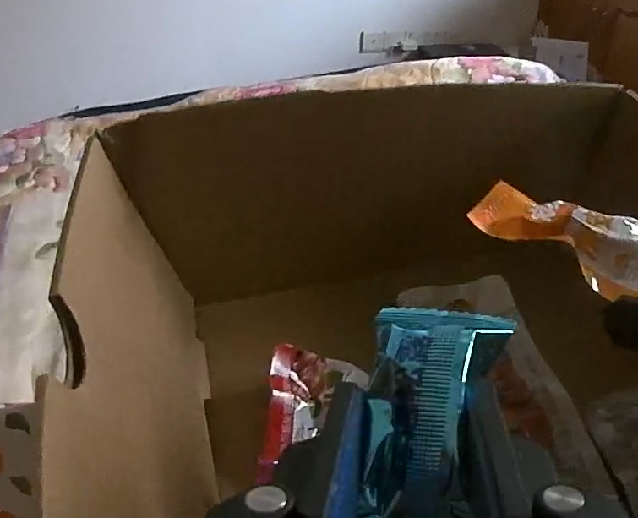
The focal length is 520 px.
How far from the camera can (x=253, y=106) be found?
235mm

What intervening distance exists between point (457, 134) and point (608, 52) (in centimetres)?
168.9

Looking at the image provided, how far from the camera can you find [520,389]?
0.240 m

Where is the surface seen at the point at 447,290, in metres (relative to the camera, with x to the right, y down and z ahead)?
(0.074, 0.018, 0.293)

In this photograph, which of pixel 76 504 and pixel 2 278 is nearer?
pixel 76 504

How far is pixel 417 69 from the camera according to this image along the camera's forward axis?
1.122m

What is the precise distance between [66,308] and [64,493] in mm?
61

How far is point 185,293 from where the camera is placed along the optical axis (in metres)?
0.292

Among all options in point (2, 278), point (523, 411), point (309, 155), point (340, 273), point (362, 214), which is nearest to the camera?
point (523, 411)

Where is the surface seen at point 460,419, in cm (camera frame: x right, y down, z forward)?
(3.0, 3.5, 10.7)

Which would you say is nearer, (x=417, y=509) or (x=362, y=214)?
(x=417, y=509)

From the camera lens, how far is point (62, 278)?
0.513ft

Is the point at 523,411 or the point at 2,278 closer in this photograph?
the point at 523,411

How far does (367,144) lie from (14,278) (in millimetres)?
631

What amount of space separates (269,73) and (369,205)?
5.615 ft

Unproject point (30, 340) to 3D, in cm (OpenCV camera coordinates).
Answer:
(-38.0, 10.0, 59.6)

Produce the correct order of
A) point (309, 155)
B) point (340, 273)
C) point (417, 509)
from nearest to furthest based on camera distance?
point (417, 509)
point (309, 155)
point (340, 273)

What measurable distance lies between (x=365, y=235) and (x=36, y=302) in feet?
1.811

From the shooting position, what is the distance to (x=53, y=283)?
0.154 metres

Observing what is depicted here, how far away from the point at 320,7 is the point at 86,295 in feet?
5.896

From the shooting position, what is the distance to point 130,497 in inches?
5.66

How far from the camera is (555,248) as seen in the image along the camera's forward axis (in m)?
0.333

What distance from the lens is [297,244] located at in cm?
29.4
